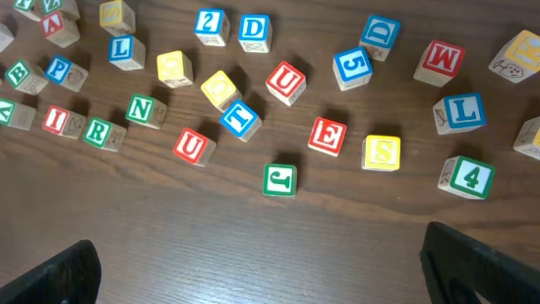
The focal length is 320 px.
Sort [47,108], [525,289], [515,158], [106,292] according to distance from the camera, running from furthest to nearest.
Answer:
[47,108], [106,292], [515,158], [525,289]

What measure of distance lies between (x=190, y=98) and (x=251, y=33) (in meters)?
0.10

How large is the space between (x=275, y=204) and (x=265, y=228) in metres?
0.03

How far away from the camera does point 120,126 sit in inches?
14.36

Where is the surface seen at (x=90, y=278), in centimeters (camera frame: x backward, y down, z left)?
(-9.0, 3.7, 5.2)

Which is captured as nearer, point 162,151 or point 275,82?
point 275,82

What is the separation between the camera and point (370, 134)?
0.33 metres

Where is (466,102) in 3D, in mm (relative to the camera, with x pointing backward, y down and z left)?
(-294, -44, -176)

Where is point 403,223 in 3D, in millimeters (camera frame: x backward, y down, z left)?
(-318, 69, -129)

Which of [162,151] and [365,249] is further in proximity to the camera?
[162,151]

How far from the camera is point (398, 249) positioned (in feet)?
1.04

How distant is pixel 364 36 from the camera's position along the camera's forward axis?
12.44 inches

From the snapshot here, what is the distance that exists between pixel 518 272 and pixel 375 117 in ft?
0.92

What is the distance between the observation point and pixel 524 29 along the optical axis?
324 mm

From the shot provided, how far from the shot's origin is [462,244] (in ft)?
0.27

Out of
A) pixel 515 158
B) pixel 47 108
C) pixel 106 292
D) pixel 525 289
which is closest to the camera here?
pixel 525 289

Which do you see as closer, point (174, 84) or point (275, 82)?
point (275, 82)

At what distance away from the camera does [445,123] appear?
303mm

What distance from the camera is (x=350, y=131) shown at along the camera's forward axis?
33.7 cm

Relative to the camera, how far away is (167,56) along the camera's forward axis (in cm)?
34.6

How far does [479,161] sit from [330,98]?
0.480 feet

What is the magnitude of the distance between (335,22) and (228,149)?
18.4 centimetres

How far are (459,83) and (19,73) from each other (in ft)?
1.67
